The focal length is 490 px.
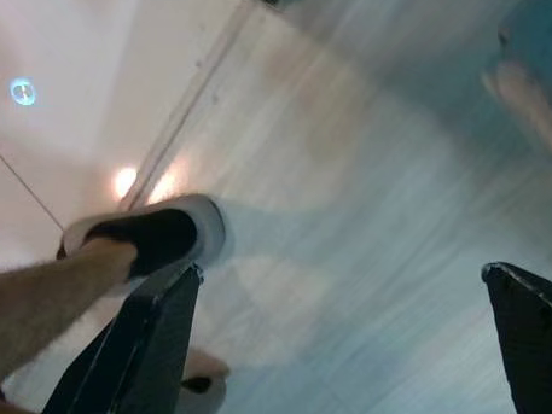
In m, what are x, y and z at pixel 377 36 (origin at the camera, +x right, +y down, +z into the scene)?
(0.097, -0.163, 0.468)

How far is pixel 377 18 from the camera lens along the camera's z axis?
465 millimetres

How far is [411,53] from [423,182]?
4.83 inches

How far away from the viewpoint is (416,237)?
19.06 inches

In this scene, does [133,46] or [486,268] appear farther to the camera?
[133,46]

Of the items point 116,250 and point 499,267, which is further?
point 116,250

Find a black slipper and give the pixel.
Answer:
[152,239]

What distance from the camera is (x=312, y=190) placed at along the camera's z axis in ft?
1.723

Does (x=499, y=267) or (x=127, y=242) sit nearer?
(x=499, y=267)

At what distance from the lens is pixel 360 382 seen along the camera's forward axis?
1.752ft

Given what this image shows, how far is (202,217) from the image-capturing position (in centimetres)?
57.5

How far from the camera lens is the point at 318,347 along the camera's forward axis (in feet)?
1.809

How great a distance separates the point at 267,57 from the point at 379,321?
301 millimetres

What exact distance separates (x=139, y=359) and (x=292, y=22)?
47.6 cm

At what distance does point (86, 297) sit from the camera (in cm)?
44.9

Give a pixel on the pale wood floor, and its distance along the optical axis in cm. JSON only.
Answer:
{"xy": [377, 262], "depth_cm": 50.7}

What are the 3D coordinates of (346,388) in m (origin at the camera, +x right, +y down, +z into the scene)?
(0.077, 0.199, 0.542)

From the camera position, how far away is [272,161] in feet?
1.765

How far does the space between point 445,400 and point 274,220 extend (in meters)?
0.256
